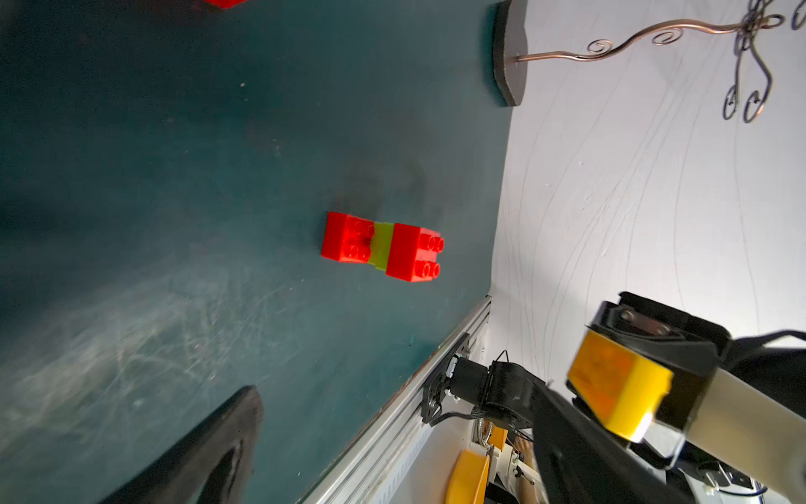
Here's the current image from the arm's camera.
Operator: lateral offset of the yellow round-topped lego brick from the end effector's fingertips. I need it in cm.
Robot: right 9.9 cm
Operator: Distance the end effector must still advance to draw level with the yellow round-topped lego brick? I need it in cm.
Robot: 2.3 cm
